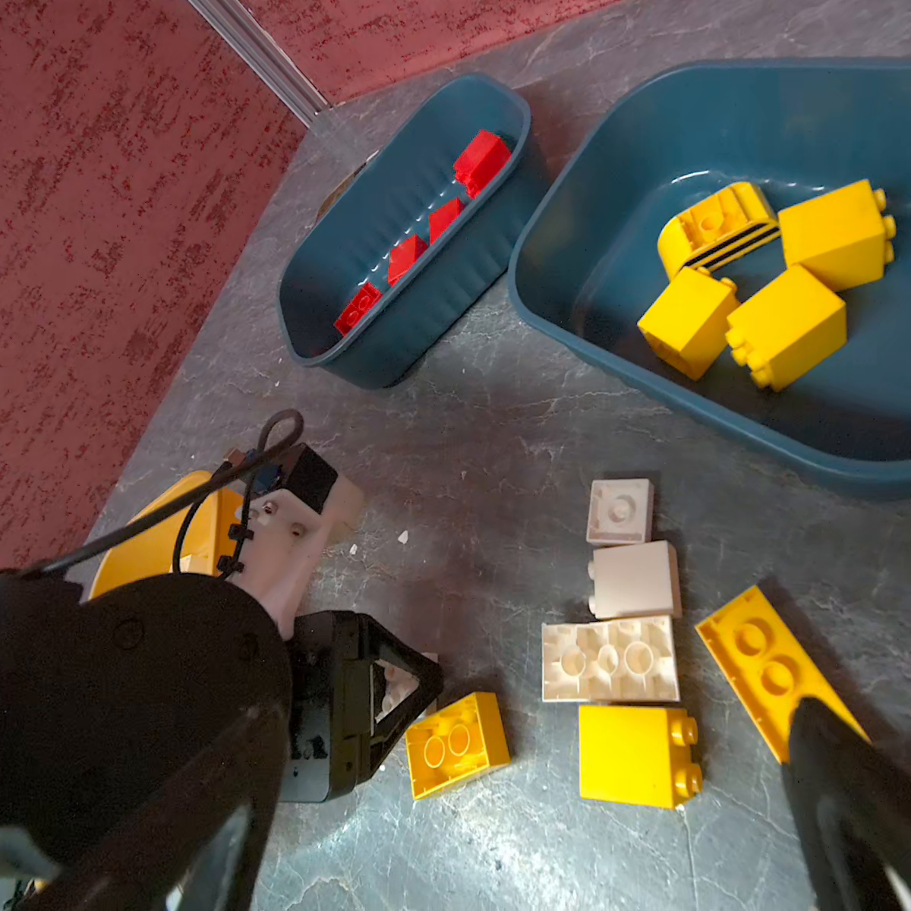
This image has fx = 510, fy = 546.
Is the x-value of the yellow brick seen at x=837, y=232 larger than that of the white lego seen at x=605, y=662 in the image?
=> Yes
If things can only be pushed rightward in the camera's view, which of the white lego seen at x=605, y=662 or the yellow brick seen at x=837, y=232 should be pushed to widen the gap between them?
=> The yellow brick
